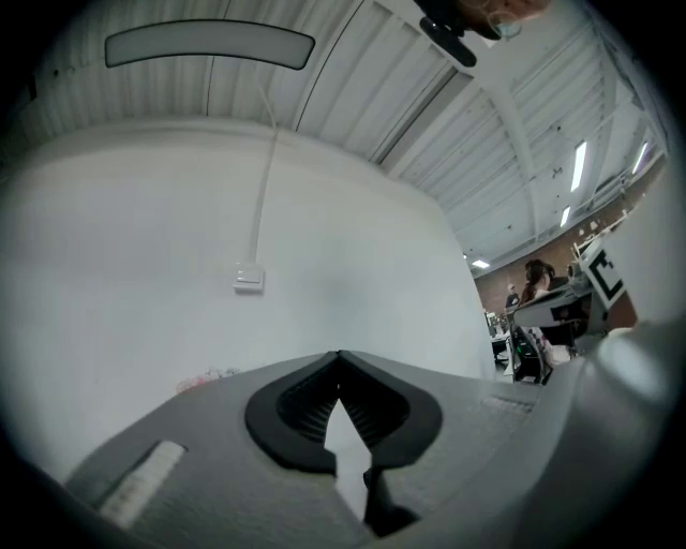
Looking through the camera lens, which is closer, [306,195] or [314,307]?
[314,307]

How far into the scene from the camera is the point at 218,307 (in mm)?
412

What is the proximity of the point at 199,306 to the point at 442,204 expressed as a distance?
2.964 m

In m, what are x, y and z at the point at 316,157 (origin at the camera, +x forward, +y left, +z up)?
(1.012, 0.193, 0.839)

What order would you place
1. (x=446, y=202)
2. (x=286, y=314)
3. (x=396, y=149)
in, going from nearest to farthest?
(x=286, y=314) < (x=396, y=149) < (x=446, y=202)

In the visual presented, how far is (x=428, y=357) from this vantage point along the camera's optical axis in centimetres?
72.6

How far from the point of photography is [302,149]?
976 mm

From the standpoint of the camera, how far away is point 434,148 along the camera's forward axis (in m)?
1.364

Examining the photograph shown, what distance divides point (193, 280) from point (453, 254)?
2000 mm

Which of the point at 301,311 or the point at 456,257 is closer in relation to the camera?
the point at 301,311

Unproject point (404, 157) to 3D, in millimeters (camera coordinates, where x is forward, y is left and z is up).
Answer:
(1249, -563, 1071)

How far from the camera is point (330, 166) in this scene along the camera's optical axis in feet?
3.395

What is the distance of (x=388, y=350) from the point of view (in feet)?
2.082

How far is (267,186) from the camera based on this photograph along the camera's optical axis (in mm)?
688

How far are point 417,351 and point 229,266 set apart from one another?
0.880m

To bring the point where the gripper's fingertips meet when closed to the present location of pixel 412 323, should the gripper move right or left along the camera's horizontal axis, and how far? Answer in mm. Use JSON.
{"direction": "right", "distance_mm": 344}

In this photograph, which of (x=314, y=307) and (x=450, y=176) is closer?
(x=314, y=307)

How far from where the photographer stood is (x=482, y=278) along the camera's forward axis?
5499 mm

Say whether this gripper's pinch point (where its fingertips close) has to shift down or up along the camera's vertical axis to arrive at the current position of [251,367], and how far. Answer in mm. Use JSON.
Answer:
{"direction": "down", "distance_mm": 219}

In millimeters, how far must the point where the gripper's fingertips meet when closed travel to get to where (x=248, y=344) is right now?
448

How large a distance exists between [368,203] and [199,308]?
1.062 meters

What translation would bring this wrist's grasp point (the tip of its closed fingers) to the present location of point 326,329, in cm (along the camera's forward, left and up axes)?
(44.1, 6.8, -14.7)

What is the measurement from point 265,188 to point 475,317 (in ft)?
6.150

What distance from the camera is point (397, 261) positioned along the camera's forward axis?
92.3 centimetres

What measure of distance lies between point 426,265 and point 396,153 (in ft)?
3.728

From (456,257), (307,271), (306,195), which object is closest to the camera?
(307,271)

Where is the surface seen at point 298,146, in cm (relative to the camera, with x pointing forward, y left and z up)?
(97.5, 32.6, 92.3)
